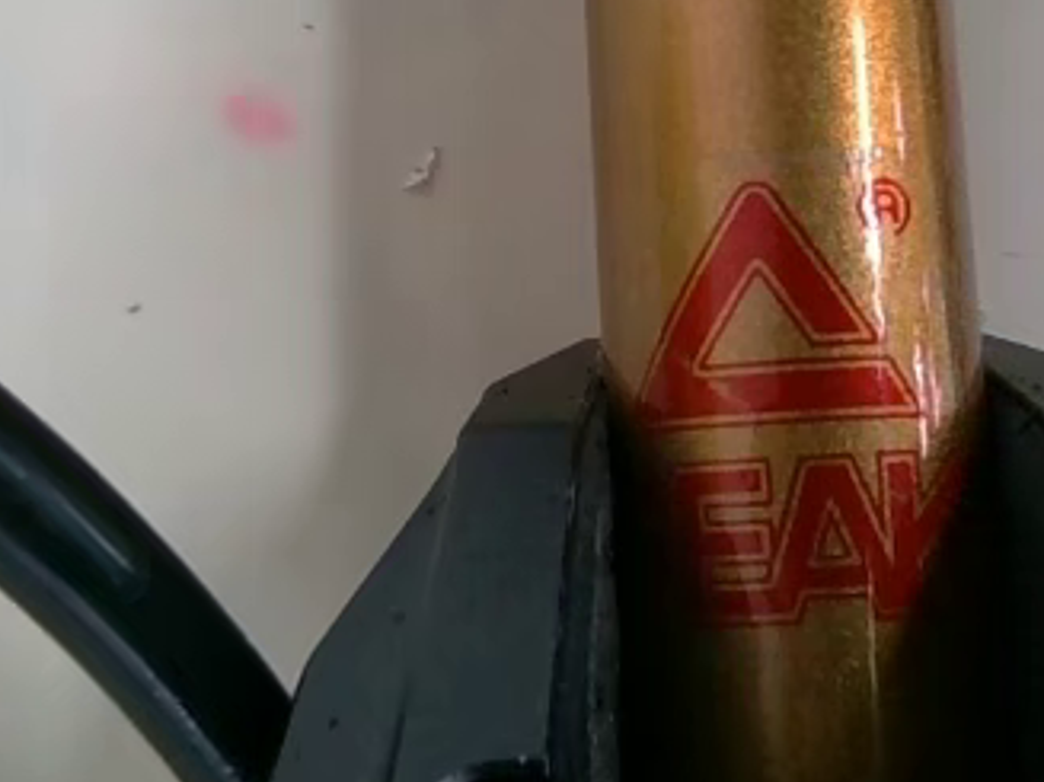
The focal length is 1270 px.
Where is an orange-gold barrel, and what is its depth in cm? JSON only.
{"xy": [793, 327], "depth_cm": 7.7}
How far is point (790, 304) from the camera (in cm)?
7.7
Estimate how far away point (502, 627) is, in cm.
6.3
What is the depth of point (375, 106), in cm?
10.7
